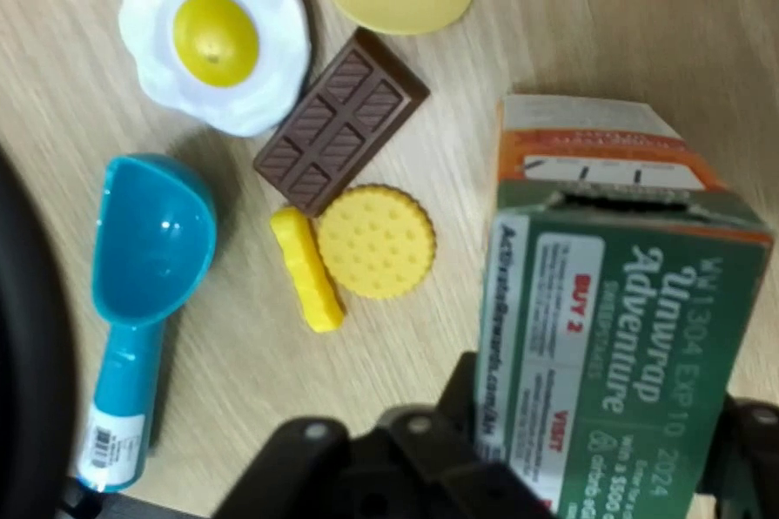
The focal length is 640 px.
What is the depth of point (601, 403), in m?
0.12
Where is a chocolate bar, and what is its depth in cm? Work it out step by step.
Position in the image: (365, 95)
Edges: (278, 189), (397, 57)
Size in pixels = √((397 - 278)² + (189 - 57)²) = 178 px
Real size ≈ 6.5 cm
Distance from the camera = focal length · real size / size in pixels = 640 · 6.5 / 178 = 23.4 cm
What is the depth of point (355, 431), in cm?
30.4
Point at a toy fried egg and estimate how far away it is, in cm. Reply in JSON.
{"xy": [218, 49], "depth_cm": 22.0}
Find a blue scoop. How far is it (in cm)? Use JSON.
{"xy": [156, 227], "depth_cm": 24.9}
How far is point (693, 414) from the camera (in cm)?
12.6
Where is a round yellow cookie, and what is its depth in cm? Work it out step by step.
Position in the image: (377, 243)
Edges: (318, 242), (434, 242)
Size in pixels = 434 - 318 = 116 px
Real size ≈ 4.7 cm
Distance from the camera = focal length · real size / size in pixels = 640 · 4.7 / 116 = 25.9 cm
